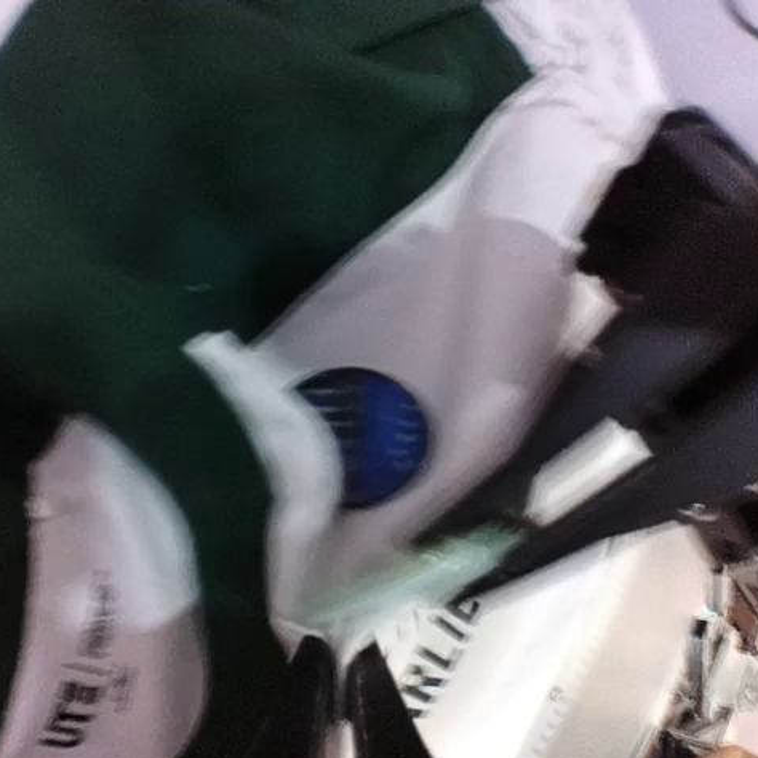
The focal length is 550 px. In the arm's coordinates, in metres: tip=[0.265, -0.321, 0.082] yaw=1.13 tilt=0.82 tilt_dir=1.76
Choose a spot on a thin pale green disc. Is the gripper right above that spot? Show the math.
Thin pale green disc: pixel (414, 573)
Going straight down, the gripper lands at: (207, 579)
Offset right in the picture ≈ 0.001 m
Offset up in the picture ≈ 0.022 m
Picture right, in the arm's axes = (cos(yaw), sin(yaw)) = (cos(1.13), sin(1.13)) = (0.427, 0.904)
Picture up, in the arm's axes = (-sin(yaw), cos(yaw)) = (-0.904, 0.427)
Move = offset right × picture right + offset up × picture up = 0.001 × (0.427, 0.904) + 0.022 × (-0.904, 0.427) = (-0.019, 0.010) m
Goal = tip + move = (0.265, -0.321) + (-0.019, 0.010) = (0.246, -0.311) m
Length of the move = √((-0.019)² + 0.010²) = 0.021 m
Lined up (within 0.02 m)? 0.021 ≥ 0.02, so no
